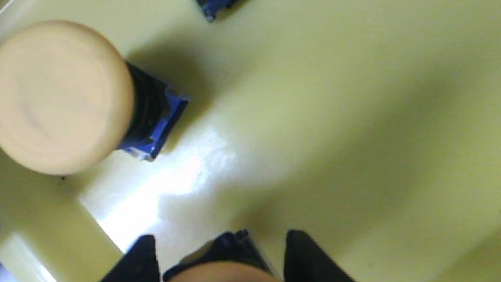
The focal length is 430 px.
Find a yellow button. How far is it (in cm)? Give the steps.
Location: (60, 90)
Opposite edges: (16, 34), (100, 160)
Size in the image = √((100 − 16)² + (160 − 34)²) = 151 px
Actual size ≈ 3.7 cm
Depth = focal length × actual size / size in the image = 430 × 3.7 / 151 = 10.5 cm
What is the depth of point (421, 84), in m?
0.17
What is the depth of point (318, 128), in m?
0.17
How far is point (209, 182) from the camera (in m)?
0.18
